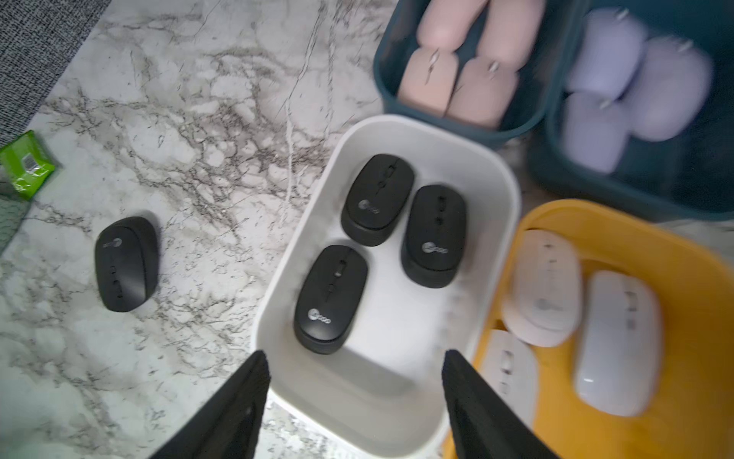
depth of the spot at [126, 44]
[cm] around 39.8 cm
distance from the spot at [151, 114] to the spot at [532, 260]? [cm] around 49.5 cm
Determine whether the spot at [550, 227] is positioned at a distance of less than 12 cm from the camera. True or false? false
